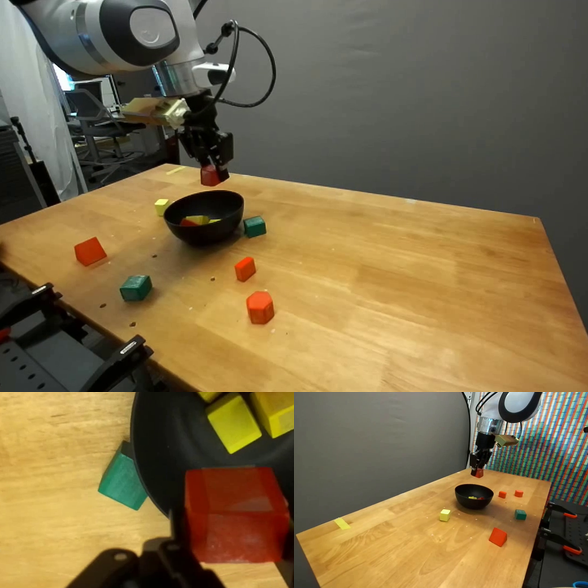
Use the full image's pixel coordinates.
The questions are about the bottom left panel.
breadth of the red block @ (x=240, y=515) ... 4 cm
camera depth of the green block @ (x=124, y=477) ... 27 cm
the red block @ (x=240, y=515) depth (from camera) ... 14 cm
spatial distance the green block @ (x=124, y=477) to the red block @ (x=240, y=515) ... 15 cm
